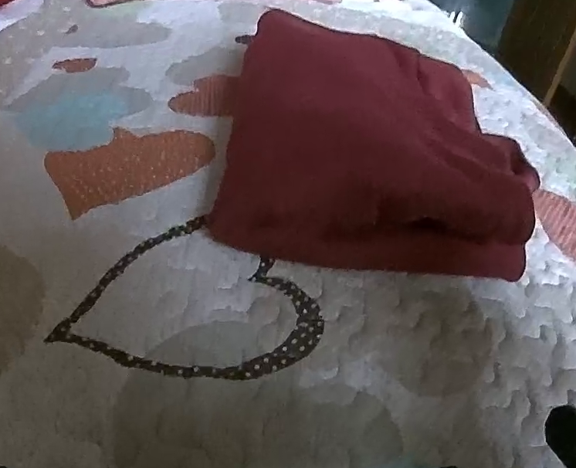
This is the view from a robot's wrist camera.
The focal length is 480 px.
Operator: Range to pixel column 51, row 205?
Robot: 24.9 centimeters
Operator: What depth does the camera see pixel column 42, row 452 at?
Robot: 15.2 centimeters
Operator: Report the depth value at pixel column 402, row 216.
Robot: 23.2 centimeters
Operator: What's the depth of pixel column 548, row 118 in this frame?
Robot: 56.8 centimeters
